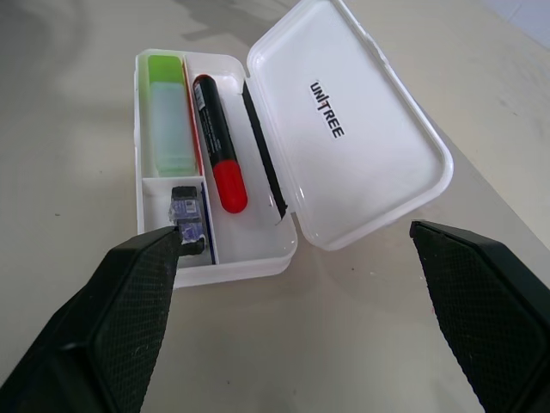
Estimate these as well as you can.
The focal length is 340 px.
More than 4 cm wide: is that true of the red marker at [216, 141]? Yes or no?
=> No
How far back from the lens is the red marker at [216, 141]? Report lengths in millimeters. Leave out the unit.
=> 226
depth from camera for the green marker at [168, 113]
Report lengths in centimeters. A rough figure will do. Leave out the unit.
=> 24
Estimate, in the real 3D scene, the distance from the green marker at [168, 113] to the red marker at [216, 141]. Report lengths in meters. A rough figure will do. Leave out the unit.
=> 0.05
